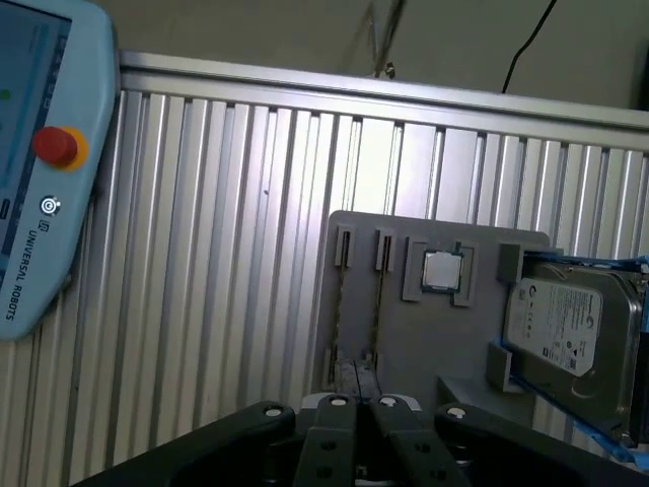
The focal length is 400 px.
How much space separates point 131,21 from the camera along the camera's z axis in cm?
113.0

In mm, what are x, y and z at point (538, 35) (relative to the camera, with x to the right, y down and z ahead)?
(581, -577, 1076)

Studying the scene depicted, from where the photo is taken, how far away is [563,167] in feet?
1.248

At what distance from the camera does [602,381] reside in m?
0.244

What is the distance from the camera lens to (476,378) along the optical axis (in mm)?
373

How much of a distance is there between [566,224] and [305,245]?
248 millimetres

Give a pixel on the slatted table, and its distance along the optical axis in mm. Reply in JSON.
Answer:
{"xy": [224, 255], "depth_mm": 375}

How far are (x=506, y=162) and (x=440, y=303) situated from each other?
0.146 m

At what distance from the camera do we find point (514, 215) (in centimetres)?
37.6

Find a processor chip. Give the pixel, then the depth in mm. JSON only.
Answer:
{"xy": [443, 270], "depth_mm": 359}

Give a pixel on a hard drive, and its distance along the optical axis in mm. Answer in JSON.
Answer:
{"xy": [568, 325], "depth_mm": 279}

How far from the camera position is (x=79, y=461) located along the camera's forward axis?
1.239ft

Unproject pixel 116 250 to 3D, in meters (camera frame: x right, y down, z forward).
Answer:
(-0.196, 0.002, 0.373)

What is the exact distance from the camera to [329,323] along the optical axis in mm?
371

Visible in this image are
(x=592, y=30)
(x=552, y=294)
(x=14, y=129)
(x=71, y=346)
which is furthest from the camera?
(x=592, y=30)

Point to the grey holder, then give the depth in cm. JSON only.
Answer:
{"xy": [406, 346], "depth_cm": 37.2}

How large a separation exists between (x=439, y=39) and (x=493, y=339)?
1.009 m

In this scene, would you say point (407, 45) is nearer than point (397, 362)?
No

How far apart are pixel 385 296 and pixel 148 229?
229 millimetres

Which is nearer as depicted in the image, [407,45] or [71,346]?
[71,346]

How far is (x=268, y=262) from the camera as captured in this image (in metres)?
0.376
